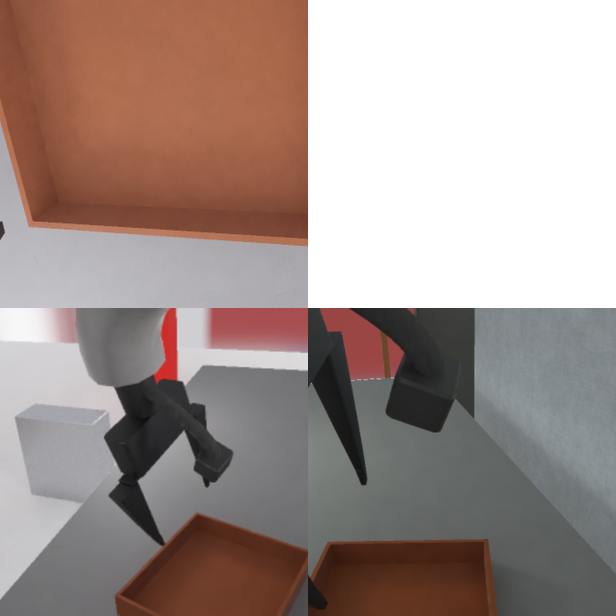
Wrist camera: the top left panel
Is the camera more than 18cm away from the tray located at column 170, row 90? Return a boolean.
true
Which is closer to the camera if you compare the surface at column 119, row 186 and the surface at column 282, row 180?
the surface at column 282, row 180
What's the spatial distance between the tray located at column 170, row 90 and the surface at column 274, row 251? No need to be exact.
16cm
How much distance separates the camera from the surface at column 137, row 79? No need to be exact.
37cm
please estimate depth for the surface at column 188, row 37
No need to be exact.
34cm
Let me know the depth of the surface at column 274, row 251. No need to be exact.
38cm
